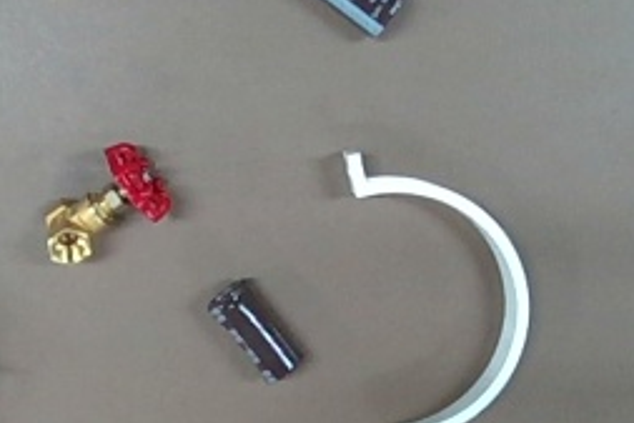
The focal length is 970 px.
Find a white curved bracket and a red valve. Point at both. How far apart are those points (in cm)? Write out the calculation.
White curved bracket: pixel (367, 186), depth ≈ 56.6 cm
Red valve: pixel (144, 191), depth ≈ 54.6 cm
Difference across the image ≈ 12.9 cm
Depth difference = 56.6 - 54.6 = 2.0 cm
Total distance = √(difference across the image² + depth difference²) = √(12.9² + 2.0²) = 13.1 cm
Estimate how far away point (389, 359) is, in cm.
61.1
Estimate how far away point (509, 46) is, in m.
0.56
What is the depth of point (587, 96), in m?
0.57
